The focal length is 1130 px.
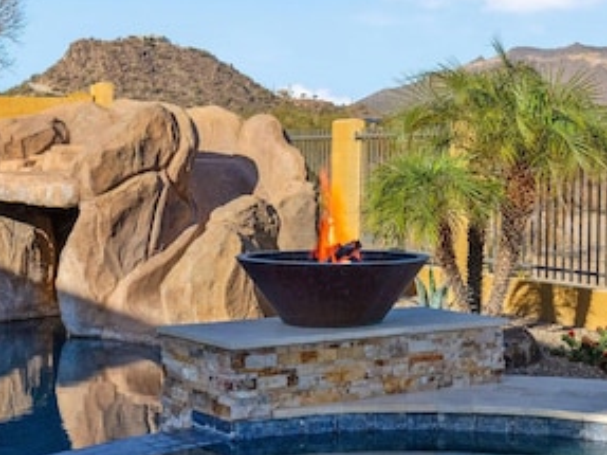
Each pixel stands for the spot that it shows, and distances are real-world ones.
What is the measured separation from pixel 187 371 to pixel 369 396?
1275 millimetres

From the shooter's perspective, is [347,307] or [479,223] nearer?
[347,307]

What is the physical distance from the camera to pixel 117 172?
1275 cm

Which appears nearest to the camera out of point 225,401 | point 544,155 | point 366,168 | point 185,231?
point 225,401

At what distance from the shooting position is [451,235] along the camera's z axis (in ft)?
38.1

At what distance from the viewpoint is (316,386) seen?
7.71 m

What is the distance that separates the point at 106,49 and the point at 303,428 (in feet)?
139

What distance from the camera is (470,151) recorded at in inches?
458

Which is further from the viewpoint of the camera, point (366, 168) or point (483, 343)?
point (366, 168)

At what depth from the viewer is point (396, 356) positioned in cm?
805

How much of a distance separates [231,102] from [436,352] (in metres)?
37.9

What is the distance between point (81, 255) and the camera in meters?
12.4

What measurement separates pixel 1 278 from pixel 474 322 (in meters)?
7.04

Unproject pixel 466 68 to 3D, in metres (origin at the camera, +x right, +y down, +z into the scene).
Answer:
(1.72, -1.67, 11.79)

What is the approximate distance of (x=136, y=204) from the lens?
12.8 meters

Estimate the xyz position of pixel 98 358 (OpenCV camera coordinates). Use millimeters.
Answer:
(-1962, 1256, 11001)

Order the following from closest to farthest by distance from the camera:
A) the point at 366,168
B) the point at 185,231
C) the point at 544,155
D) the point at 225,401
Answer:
the point at 225,401 → the point at 544,155 → the point at 185,231 → the point at 366,168

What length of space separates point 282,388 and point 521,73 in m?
5.30

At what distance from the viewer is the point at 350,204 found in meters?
16.8

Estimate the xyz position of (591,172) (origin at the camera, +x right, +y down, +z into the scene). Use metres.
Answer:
(2.89, -0.55, 11.18)

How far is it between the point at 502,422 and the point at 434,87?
5128 mm

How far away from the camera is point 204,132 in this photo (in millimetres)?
16202

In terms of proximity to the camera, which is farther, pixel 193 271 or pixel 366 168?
pixel 366 168
